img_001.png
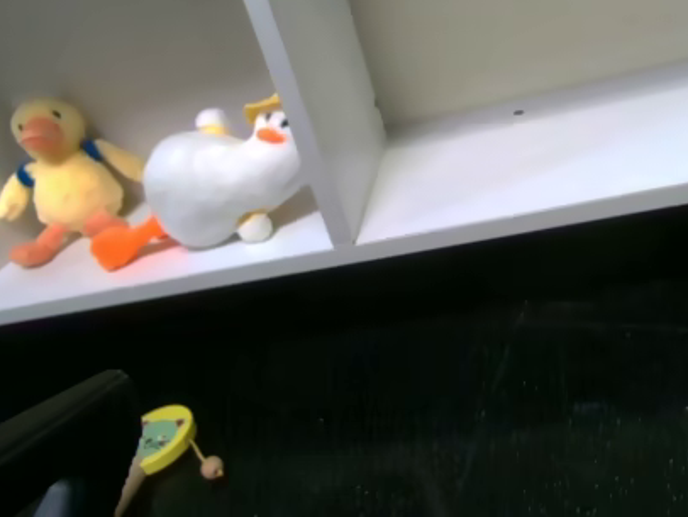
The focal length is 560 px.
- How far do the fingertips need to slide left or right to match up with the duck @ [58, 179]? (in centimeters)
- 27.5 cm left
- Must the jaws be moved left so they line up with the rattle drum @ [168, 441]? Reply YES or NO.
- YES
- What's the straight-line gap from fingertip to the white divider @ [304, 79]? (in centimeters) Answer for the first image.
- about 22.3 cm
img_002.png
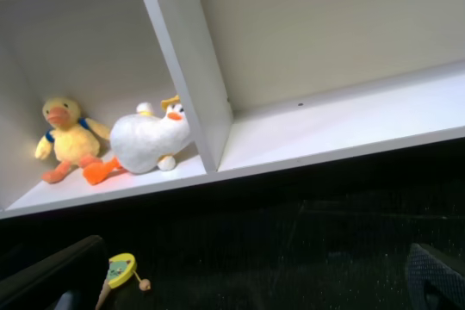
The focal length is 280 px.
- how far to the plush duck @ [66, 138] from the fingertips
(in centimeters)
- about 43.1 cm
